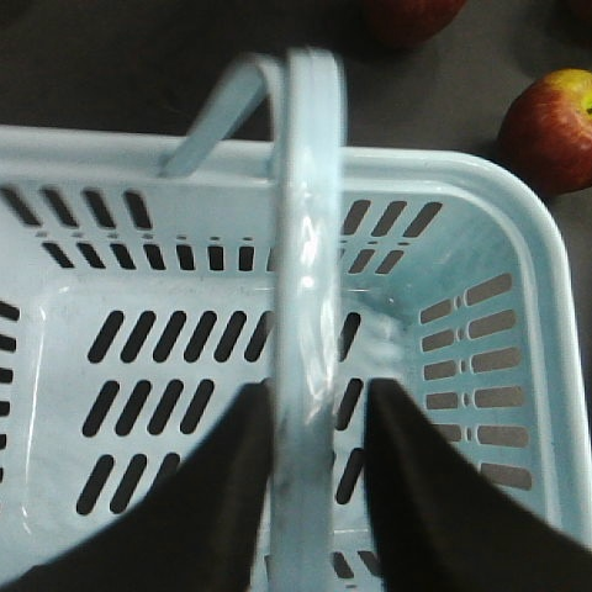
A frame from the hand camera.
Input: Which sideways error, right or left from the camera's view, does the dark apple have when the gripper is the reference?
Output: right
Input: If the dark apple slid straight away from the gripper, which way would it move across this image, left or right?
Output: right
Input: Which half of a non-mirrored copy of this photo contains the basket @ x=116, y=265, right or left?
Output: left
